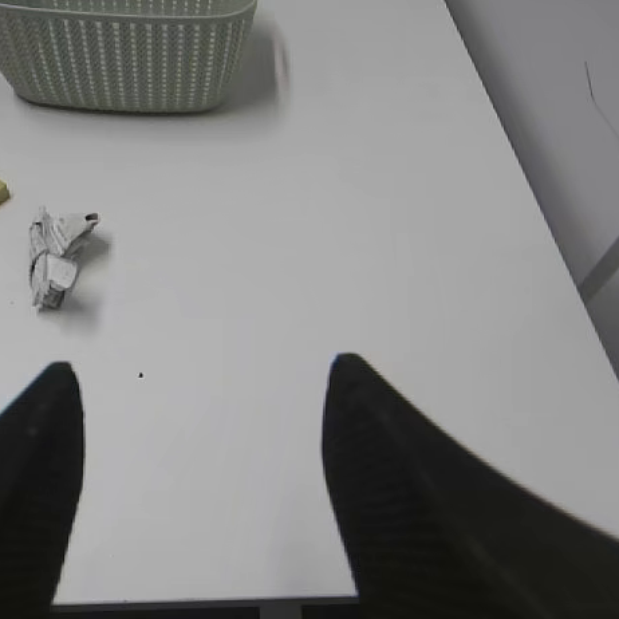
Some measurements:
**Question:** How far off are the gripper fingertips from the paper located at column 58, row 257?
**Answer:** 284 mm

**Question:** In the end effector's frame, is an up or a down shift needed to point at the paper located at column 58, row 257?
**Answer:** down

